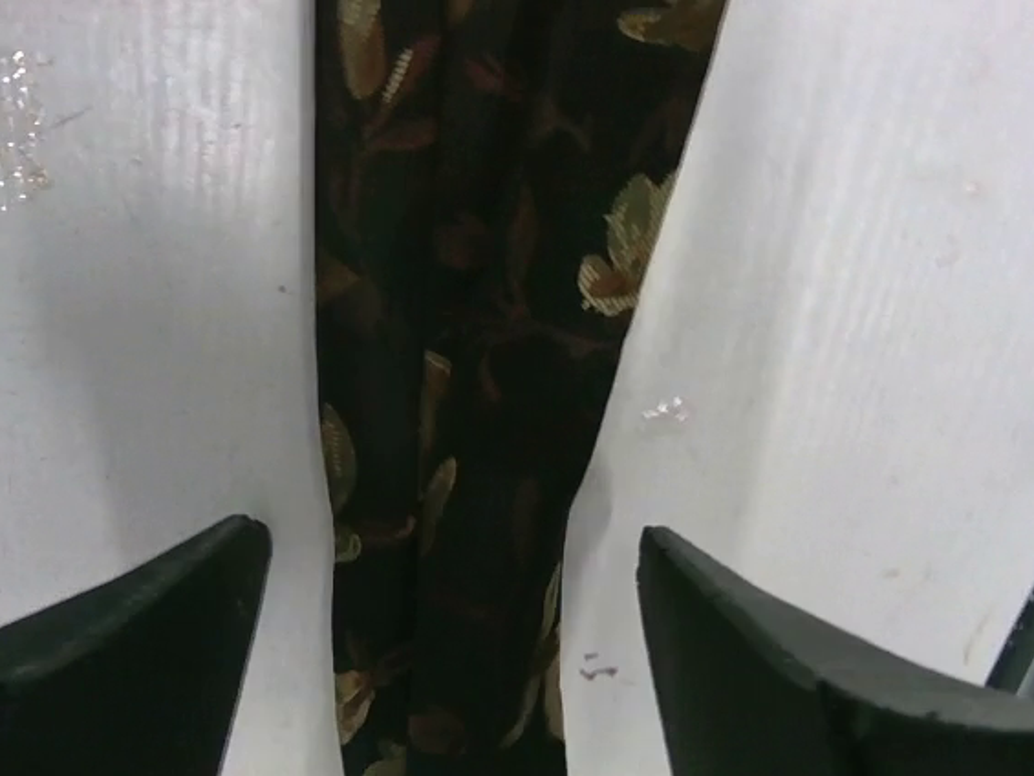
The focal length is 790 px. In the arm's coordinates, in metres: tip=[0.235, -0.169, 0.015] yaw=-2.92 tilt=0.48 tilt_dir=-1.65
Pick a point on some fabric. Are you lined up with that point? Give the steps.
Fabric: pixel (509, 105)
Going straight down, the gripper lands at: (448, 539)
Offset right in the picture ≈ 0.011 m
Offset up in the picture ≈ 0.075 m
Picture right, in the arm's axes = (cos(yaw), sin(yaw)) = (cos(-2.92), sin(-2.92)) = (-0.976, -0.220)
Picture up, in the arm's axes = (-sin(yaw), cos(yaw)) = (0.220, -0.976)
Move = offset right × picture right + offset up × picture up = 0.011 × (-0.976, -0.220) + 0.075 × (0.220, -0.976) = (0.006, -0.076) m
New position = tip + move = (0.235, -0.169) + (0.006, -0.076) = (0.241, -0.245) m
Length of the move = √(0.006² + (-0.076)²) = 0.076 m
Lined up (within 0.02 m)? 0.076 ≥ 0.02, so no
